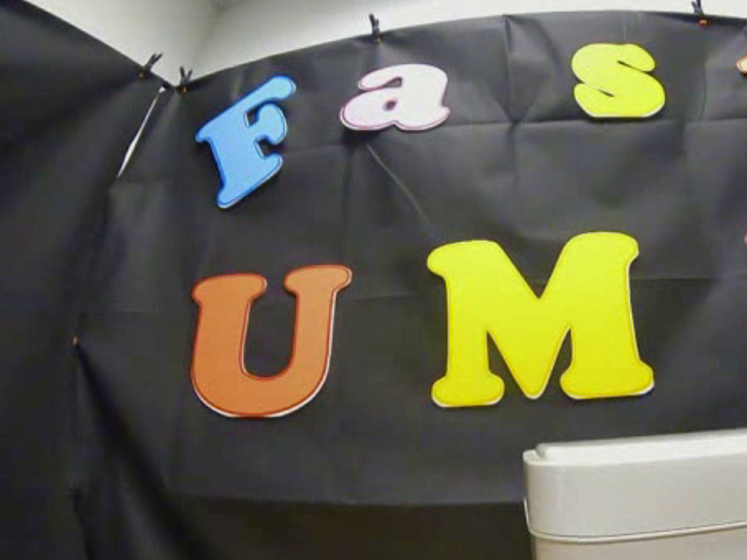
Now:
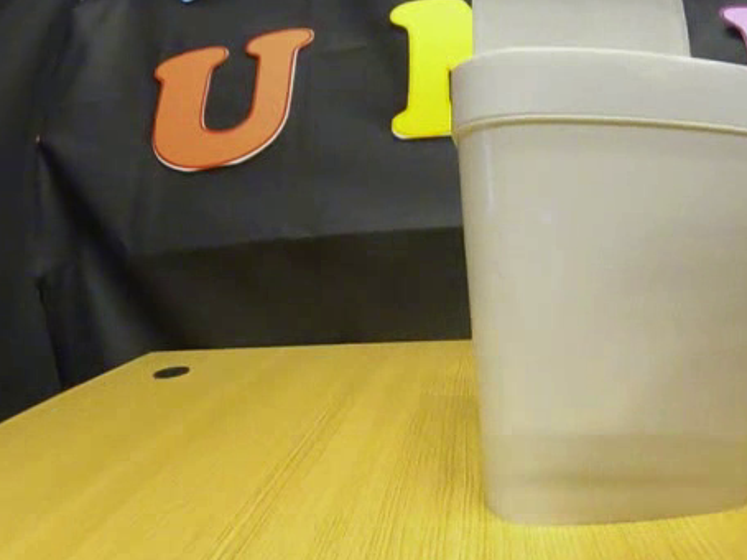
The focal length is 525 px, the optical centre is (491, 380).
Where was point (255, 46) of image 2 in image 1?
[294, 282]
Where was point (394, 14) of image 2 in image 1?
[430, 258]
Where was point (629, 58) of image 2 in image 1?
[702, 460]
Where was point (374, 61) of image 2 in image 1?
[412, 314]
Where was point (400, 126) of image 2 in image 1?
[440, 393]
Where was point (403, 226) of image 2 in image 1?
[446, 501]
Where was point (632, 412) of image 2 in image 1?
out of view
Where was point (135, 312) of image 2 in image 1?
[176, 547]
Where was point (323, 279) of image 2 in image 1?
[367, 539]
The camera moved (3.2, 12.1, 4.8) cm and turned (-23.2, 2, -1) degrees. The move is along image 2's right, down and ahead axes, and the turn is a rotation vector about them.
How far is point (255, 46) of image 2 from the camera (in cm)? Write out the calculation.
Same point in image 1: (294, 282)
Lens distortion: too large to triangulate
Estimated depth ≈ 62.0 cm
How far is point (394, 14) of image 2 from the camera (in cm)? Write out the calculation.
Same point in image 1: (430, 258)
Lens distortion: too large to triangulate
Estimated depth ≈ 61.2 cm
